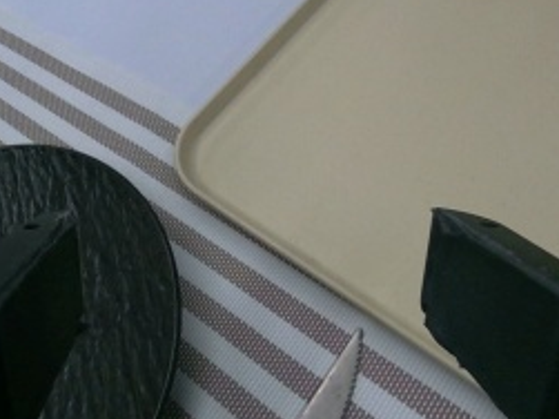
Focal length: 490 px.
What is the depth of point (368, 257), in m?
0.218
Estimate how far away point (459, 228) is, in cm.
8.9
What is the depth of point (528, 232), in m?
0.210
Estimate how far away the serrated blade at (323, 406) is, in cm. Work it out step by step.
True size ≈ 1.3 cm
Opposite edges: (312, 399), (342, 418)
Size in pixels = √((342 − 312)² + (418 − 399)²) = 36 px
Distance = focal length × true size / size in pixels = 490 × 1.3 / 36 = 17.7 cm
